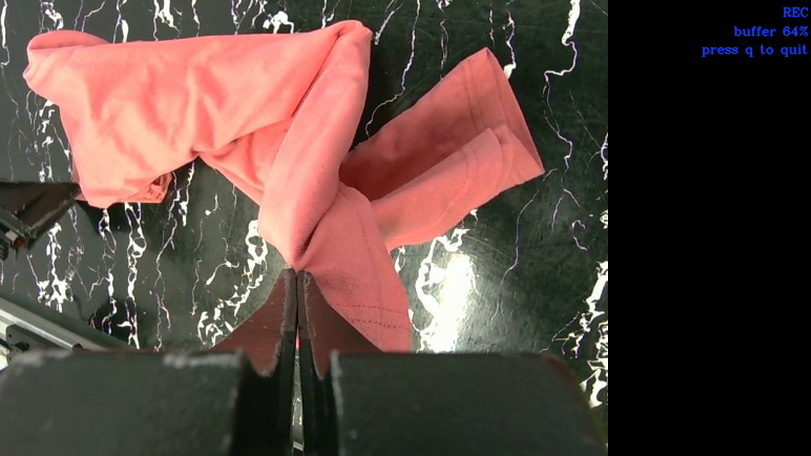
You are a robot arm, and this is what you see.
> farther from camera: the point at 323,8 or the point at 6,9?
The point at 6,9.
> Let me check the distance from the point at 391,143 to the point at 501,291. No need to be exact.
Straight line: 6 inches.
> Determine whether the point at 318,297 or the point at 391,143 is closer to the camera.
the point at 318,297
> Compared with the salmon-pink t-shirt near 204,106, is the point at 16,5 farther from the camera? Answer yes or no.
Yes.
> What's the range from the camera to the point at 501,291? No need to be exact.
The camera is 13 inches from the point at 501,291.
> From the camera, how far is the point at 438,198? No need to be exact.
Maybe 11 inches.
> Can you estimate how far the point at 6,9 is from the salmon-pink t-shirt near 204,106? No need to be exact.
I'd say 14 inches.
